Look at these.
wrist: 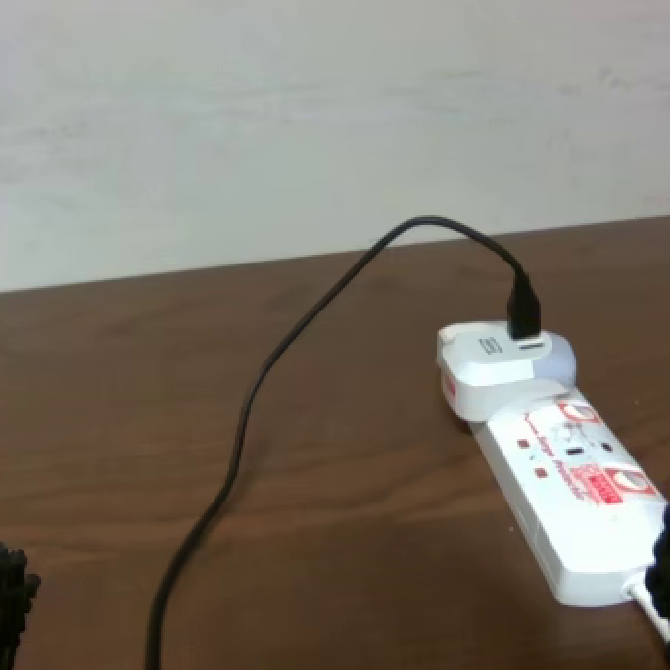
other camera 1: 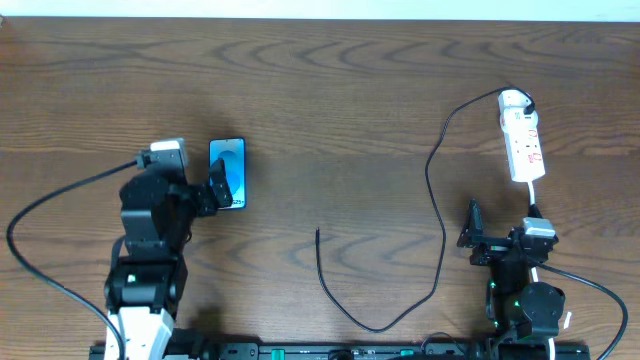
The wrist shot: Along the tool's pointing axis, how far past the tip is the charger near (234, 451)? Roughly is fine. 24 centimeters
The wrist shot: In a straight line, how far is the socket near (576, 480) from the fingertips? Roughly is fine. 24 centimeters
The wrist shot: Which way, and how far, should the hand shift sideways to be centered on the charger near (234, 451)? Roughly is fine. 5 centimeters to the left
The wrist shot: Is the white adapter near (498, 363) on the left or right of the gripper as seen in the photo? right
